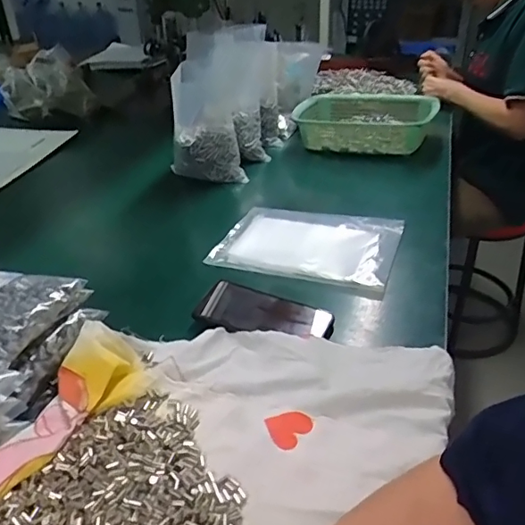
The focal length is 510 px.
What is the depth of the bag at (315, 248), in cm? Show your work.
Opposite edges: (229, 231), (392, 264)
True size ~ 25.2 cm
Size in the image = sqrt((392 - 229)**2 + (264 - 231)**2) = 166 px
Distance = focal length * true size / size in the image = 510 * 25.2 / 166 = 77.4 cm
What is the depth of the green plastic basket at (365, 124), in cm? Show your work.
Opposite edges: (290, 115), (433, 119)
True size ~ 31.1 cm
Size in the image = sqrt((433 - 290)**2 + (119 - 115)**2) = 143 px
Distance = focal length * true size / size in the image = 510 * 31.1 / 143 = 110.9 cm
